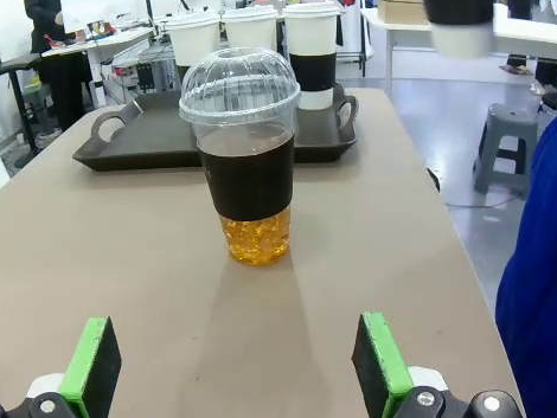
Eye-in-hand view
Depth ordering question: point x=141, y=7 in front of point x=237, y=139 relative to the camera? Answer yes or no.

no

Point x=184, y=123 vs point x=377, y=304, which is nearer the lens?

Point x=377, y=304, by the look of it.

Distance of point x=237, y=139 relative to point x=230, y=275? Round it.

I get 13 centimetres.

Which has the larger distance to the camera, point x=230, y=275 or point x=347, y=52?

Point x=347, y=52 is deeper.

What's the z-distance of point x=322, y=68 from the camera? Round it.

Depth: 64 centimetres.

what is distance between point x=184, y=123 and point x=141, y=7
Round it.

Somewhere around 210 centimetres.

Any idea how far point x=377, y=304 is from point x=347, y=52? Round it.

They're about 426 centimetres apart.

